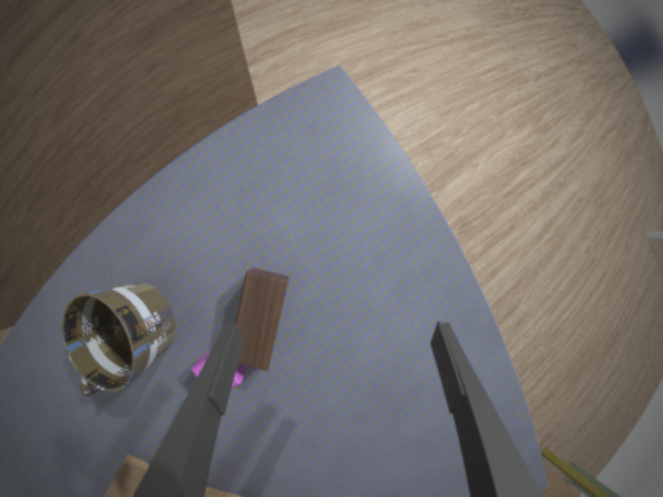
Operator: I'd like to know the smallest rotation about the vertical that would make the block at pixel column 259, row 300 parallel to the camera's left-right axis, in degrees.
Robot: 76
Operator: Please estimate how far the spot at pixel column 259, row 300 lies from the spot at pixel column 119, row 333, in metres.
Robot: 0.146
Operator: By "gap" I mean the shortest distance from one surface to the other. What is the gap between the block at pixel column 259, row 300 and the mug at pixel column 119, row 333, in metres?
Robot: 0.056
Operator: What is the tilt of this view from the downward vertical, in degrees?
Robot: 7
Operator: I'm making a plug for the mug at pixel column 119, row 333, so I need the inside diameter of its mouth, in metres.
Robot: 0.067
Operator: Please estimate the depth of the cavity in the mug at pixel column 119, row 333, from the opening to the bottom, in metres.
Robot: 0.063
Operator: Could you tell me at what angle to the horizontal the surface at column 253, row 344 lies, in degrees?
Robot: 0
